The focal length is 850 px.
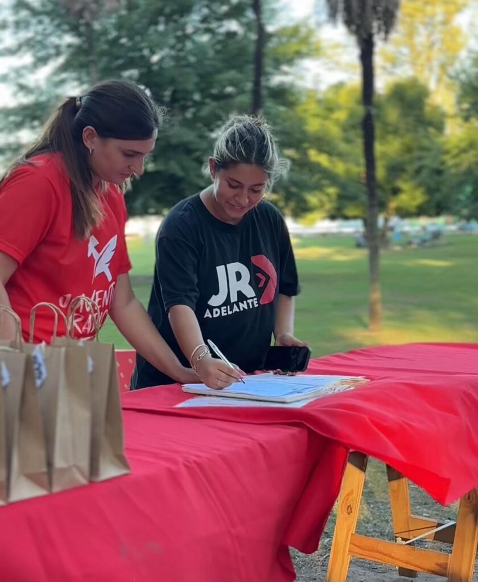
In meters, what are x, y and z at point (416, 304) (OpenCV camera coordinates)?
(4.51, 0.35, 21.53)

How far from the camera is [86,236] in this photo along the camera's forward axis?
2.40m

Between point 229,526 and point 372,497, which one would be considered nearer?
point 229,526

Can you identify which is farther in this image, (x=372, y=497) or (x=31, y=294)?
(x=372, y=497)

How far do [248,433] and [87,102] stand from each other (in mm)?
1030

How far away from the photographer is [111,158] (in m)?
2.36

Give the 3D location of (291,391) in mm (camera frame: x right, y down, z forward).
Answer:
(151, 287, 2420)

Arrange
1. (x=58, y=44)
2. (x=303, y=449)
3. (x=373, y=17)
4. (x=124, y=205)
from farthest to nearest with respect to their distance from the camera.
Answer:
1. (x=58, y=44)
2. (x=373, y=17)
3. (x=124, y=205)
4. (x=303, y=449)

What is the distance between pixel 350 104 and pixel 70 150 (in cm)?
3856

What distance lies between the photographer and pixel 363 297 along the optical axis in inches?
911

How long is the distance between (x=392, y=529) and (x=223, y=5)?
23.9m

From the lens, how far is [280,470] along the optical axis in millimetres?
2053

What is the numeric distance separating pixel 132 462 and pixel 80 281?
79 centimetres

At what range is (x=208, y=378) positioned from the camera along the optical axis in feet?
8.28

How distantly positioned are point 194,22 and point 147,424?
992 inches

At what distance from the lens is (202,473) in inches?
72.1

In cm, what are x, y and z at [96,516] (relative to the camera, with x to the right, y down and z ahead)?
(-27, 42, 159)

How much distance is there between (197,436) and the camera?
2.02 metres

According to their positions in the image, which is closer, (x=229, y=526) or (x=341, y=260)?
(x=229, y=526)

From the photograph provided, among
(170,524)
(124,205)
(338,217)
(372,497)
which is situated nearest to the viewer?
(170,524)

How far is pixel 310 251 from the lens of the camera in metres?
48.0

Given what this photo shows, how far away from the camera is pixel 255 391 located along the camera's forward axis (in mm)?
2430

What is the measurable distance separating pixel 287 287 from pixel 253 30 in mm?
24536
